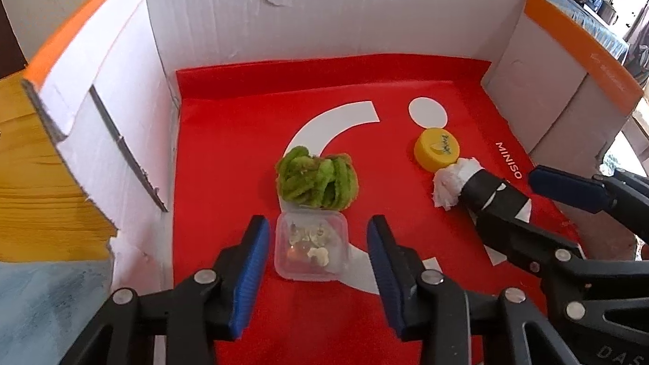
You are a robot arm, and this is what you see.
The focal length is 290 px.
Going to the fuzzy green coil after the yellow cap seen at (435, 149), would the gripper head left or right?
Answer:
left
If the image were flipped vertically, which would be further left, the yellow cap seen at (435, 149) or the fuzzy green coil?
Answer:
the fuzzy green coil
